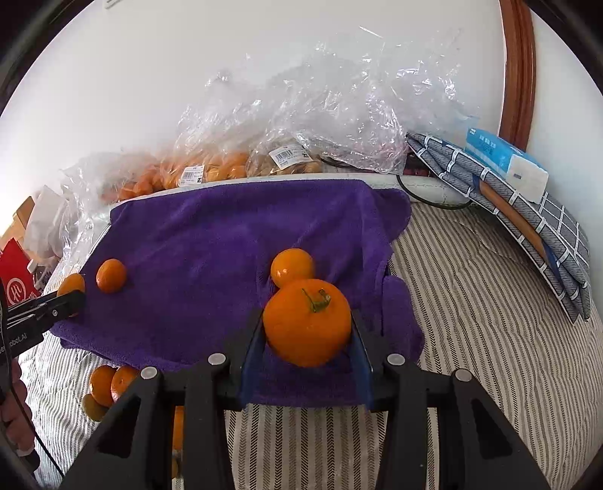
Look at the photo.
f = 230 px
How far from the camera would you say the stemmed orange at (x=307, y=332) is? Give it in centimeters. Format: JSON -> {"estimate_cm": 9.5}
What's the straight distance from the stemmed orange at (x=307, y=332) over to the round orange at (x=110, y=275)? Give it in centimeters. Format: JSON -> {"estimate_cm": 22.9}
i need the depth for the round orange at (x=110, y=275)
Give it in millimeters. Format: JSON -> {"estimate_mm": 183}
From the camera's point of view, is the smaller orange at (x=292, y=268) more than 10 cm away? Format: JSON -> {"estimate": true}
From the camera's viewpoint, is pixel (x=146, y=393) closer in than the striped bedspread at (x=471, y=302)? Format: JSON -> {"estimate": true}
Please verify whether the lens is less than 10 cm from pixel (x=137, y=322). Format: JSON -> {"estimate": false}
